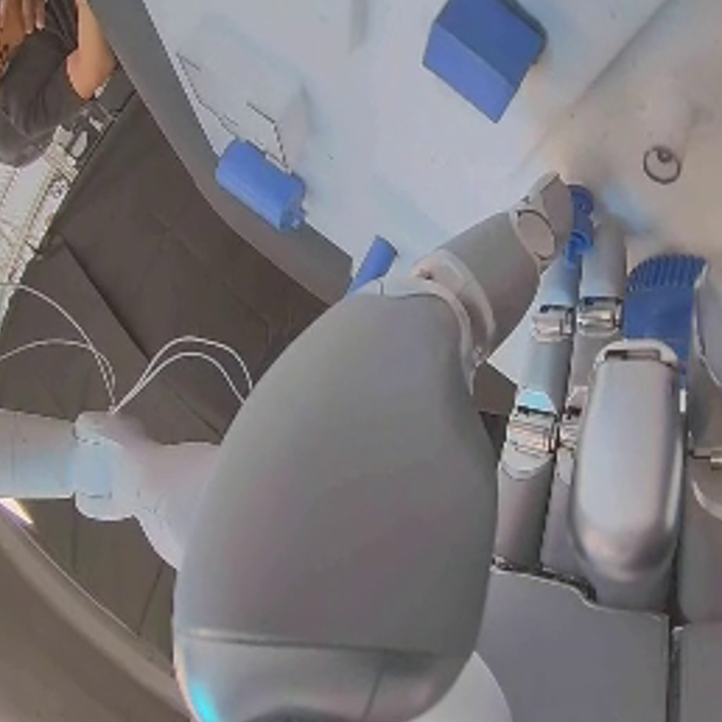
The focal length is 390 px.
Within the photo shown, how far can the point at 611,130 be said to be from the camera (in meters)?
0.08

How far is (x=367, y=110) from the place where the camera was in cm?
14.5

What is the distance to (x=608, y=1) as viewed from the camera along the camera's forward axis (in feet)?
0.17

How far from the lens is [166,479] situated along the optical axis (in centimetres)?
41.3

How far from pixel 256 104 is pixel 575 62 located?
0.14 meters

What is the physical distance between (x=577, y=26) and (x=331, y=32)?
87mm

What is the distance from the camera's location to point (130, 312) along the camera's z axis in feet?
4.35

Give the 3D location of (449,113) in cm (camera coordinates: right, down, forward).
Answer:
(2.6, -6.6, 11.4)

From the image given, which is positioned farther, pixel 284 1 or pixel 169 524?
pixel 169 524

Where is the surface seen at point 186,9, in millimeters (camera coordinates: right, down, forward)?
(-103, -144, 166)

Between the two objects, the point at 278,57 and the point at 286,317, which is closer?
the point at 278,57

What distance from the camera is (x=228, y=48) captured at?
0.16m

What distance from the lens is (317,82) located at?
0.15 m

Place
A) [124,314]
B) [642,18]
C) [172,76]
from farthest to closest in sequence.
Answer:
[124,314] → [172,76] → [642,18]

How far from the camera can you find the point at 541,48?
6.8 centimetres

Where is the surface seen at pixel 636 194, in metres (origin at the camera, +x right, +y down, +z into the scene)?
(0.081, -0.041, 0.090)

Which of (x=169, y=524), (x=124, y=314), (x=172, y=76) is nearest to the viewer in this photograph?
(x=172, y=76)

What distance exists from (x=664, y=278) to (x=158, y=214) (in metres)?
1.60

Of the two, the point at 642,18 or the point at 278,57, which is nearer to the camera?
the point at 642,18

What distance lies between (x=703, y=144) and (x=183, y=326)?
1464mm

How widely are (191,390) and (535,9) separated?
141.9 cm

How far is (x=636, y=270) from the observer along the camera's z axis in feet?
0.36

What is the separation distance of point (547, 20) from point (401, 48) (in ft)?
0.17
